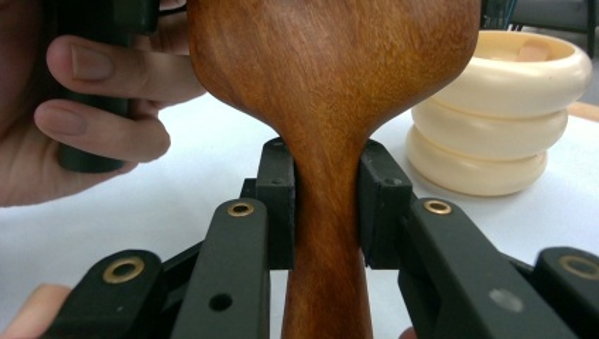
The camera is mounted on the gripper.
Along the viewing direction, how far away is pixel <362, 259> (millimetres)? approx. 87 millimeters
Along the viewing direction, how far away is pixel <570, 233> (millimetres)? approx. 199 millimeters
Along the viewing direction, how far away is pixel <510, 144> (millimetres)? approx. 198 millimeters
Along the viewing direction, how far away is pixel <410, 168> (millimetres)? approx. 264 millimeters
Along the viewing direction, how far away is pixel <123, 108> (millimetres)? approx. 127 millimeters
Along the viewing direction, how far away is pixel <520, 41> (millimetres)? approx. 231 millimeters
